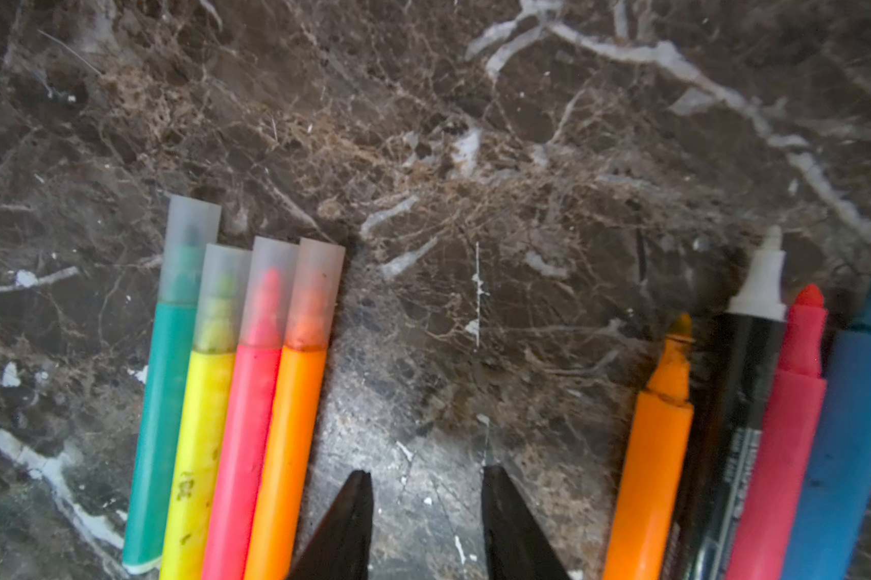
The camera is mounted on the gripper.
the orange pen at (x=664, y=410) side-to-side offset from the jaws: right by 0.07 m
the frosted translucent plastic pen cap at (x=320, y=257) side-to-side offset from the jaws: left by 0.04 m
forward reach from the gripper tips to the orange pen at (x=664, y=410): 0.02 m
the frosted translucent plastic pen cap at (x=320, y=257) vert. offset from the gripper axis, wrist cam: up by 0.05 m
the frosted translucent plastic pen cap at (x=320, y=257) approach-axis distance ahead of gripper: 0.05 m
